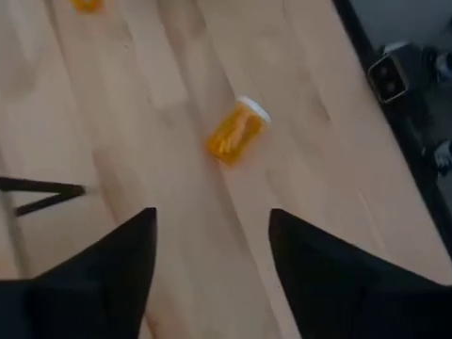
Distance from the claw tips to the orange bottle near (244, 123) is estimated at 26.8 cm.
